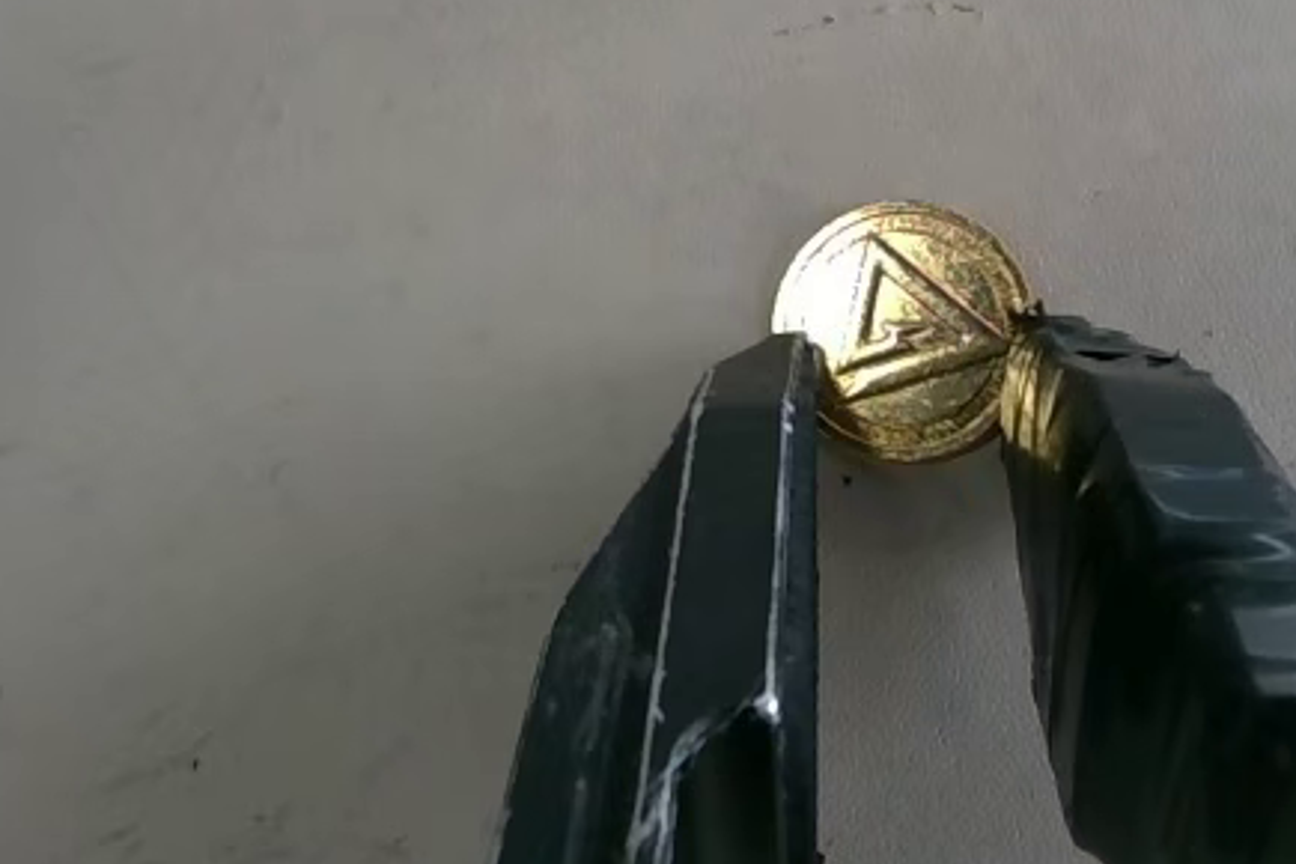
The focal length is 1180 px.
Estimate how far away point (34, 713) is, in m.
0.097
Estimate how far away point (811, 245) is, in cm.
10.7
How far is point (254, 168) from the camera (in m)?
0.118
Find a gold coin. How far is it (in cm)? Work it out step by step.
Position in the image: (898, 320)
Edge pixels: (858, 446), (938, 206)
Apparent span = √((938 - 858)² + (446 - 206)²) = 253 px
Physical span ≈ 2.3 cm
Distance from the camera = focal length · physical span / apparent span = 1180 · 2.3 / 253 = 10.7 cm
